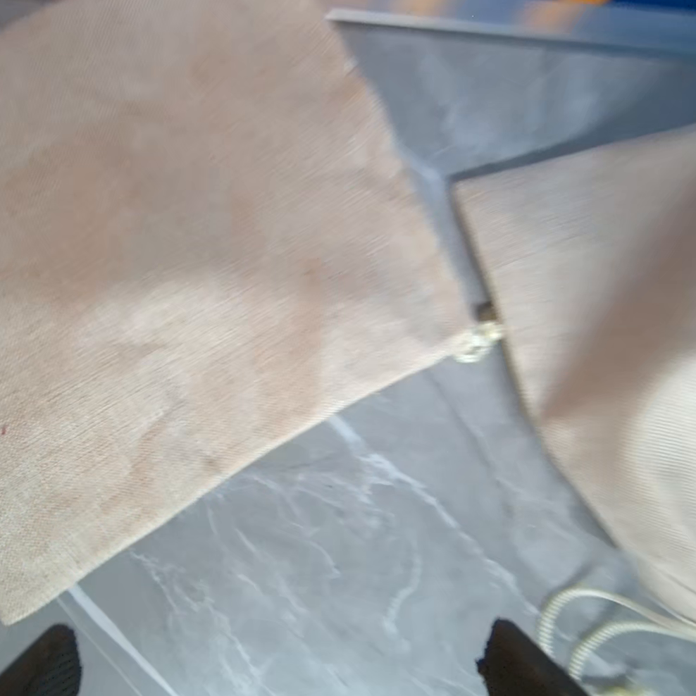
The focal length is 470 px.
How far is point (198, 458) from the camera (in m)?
0.21
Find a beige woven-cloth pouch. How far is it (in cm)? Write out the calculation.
Position in the image: (108, 227)
Endpoints: (8, 30), (245, 464)
Size in the image = √((245 - 8)² + (464 - 30)²) = 494 px
True size ≈ 20.5 cm
Depth = focal length · true size / size in the image = 470 · 20.5 / 494 = 19.5 cm
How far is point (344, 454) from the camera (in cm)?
22.0
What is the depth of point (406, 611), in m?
0.22
